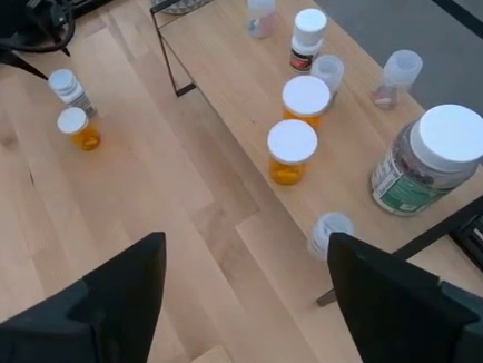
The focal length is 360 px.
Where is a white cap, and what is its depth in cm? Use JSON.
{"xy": [450, 140], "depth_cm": 27.0}
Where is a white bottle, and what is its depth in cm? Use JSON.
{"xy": [63, 84], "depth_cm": 54.6}
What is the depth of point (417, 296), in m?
0.066
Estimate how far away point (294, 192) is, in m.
0.376
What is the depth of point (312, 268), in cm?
47.9
